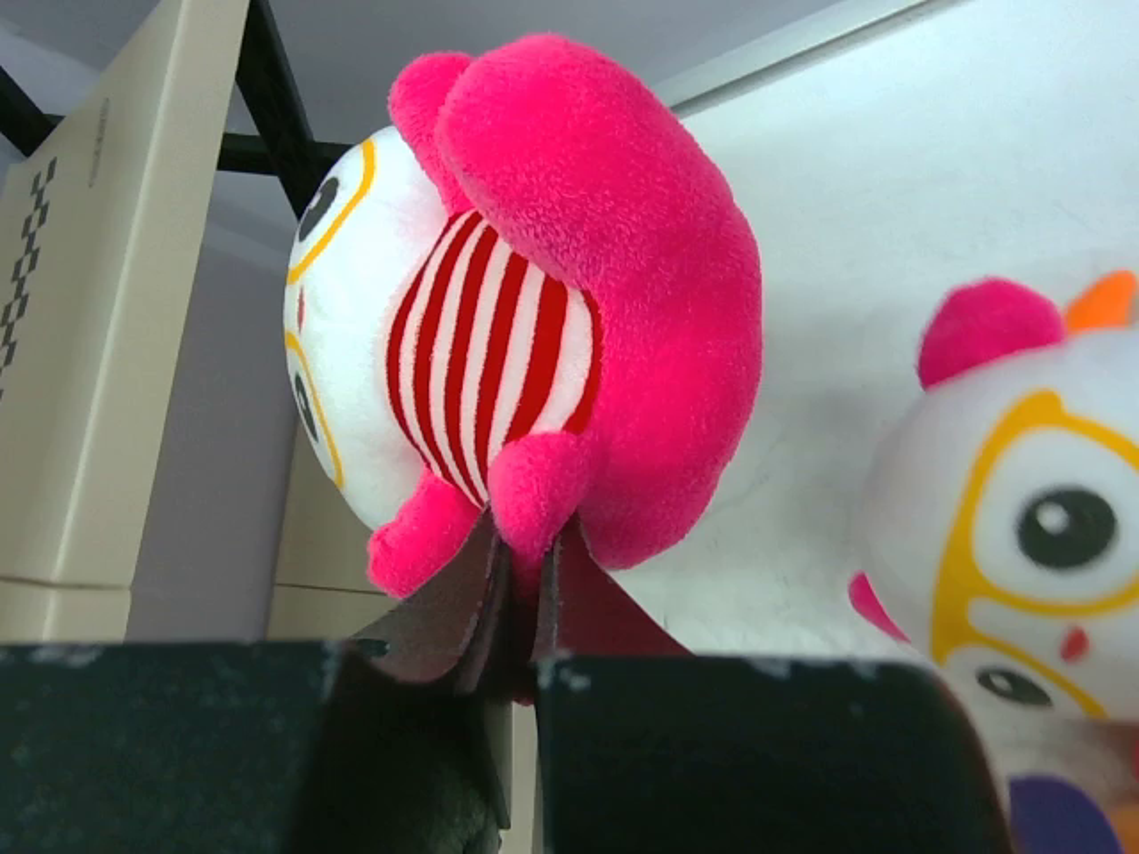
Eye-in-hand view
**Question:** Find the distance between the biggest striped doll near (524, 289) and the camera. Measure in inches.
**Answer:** 5.5 inches

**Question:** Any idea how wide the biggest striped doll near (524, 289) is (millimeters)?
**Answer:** 79 millimeters

